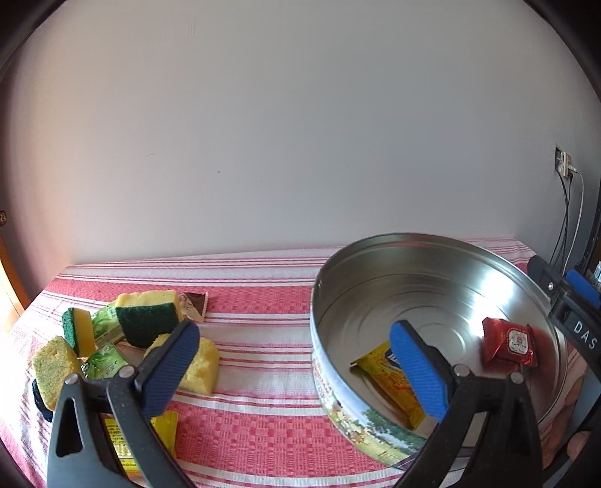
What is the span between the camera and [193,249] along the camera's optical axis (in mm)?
387

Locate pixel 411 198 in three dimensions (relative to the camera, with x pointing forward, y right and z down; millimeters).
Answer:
(351, 203, -100)

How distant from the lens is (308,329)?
0.230 meters

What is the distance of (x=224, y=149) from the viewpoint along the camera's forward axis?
309mm

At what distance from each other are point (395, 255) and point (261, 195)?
21.5cm

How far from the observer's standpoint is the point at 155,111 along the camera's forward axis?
0.266m

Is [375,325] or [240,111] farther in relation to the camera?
[240,111]

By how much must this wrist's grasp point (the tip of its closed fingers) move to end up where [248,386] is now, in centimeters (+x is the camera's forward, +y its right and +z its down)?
(4.1, -3.9, 7.6)

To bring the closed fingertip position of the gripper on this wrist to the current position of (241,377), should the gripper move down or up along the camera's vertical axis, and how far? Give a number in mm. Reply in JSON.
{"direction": "down", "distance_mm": 72}

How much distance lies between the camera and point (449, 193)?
1.133 feet

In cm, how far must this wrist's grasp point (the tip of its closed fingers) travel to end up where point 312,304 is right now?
3.7

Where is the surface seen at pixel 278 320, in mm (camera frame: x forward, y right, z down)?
(243, -17, 70)

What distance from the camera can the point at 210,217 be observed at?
0.360m

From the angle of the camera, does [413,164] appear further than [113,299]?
Yes

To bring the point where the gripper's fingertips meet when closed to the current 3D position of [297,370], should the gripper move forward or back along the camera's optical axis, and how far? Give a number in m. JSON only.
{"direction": "forward", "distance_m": 0.056}

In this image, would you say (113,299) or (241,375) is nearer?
(241,375)

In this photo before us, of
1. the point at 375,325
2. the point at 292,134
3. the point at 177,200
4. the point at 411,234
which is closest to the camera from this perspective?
the point at 375,325

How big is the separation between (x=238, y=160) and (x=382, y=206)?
24.2 centimetres

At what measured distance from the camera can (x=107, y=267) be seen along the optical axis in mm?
360

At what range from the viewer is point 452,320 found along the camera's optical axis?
0.211 meters

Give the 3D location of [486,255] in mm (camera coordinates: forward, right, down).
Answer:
(220, 247, -1)

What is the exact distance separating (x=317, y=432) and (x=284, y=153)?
33.8 centimetres

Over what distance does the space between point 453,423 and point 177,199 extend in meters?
0.411

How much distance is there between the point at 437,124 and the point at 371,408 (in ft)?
1.340

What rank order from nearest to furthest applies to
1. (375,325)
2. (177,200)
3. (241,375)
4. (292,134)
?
(241,375) < (375,325) < (292,134) < (177,200)

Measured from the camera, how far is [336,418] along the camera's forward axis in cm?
12.9

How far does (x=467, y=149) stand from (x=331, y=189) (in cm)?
28.3
